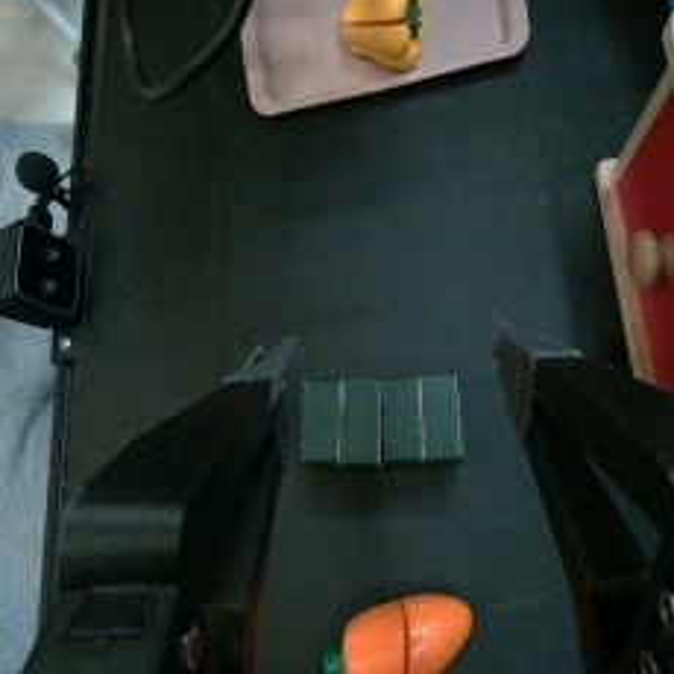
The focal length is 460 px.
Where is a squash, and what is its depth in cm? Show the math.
Location: (382, 16)
Edges: (341, 19), (423, 19)
Size in pixels = 423 - 341 = 82 px
Real size ≈ 6.2 cm
Depth = focal length × real size / size in pixels = 460 × 6.2 / 82 = 34.8 cm
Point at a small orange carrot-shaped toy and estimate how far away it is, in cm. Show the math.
Location: (402, 640)
Edges: (344, 632), (470, 632)
Size in pixels = 470 - 344 = 126 px
Real size ≈ 6.4 cm
Depth = focal length × real size / size in pixels = 460 × 6.4 / 126 = 23.4 cm
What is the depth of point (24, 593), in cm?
28.4
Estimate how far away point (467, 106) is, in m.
0.35
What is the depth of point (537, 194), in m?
0.32
